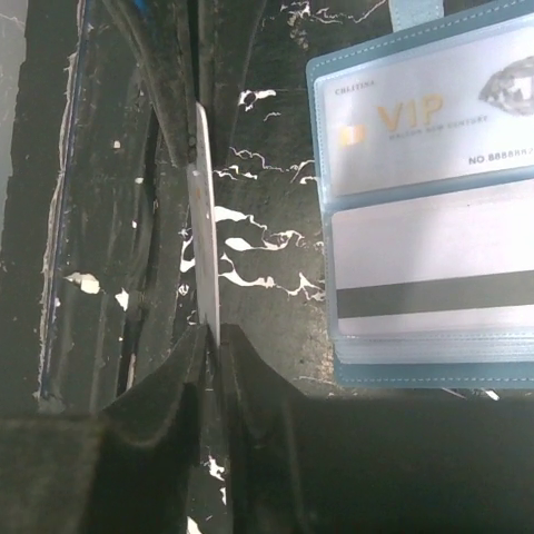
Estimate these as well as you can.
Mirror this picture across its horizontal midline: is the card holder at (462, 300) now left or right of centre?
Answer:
right
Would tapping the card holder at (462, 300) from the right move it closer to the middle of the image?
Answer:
yes
